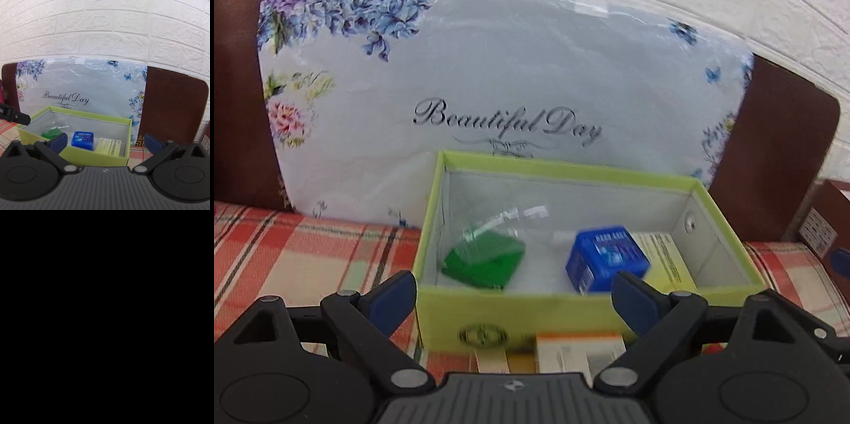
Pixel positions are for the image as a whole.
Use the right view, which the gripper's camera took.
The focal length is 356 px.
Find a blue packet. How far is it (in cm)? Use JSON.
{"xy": [606, 257], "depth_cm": 28.8}
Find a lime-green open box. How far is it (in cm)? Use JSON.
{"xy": [566, 312], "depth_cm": 22.0}
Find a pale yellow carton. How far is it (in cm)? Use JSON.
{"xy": [669, 262], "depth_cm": 33.8}
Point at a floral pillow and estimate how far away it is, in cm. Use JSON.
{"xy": [499, 94], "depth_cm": 29.8}
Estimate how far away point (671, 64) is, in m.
0.29
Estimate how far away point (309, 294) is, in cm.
27.1
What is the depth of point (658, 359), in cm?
6.2
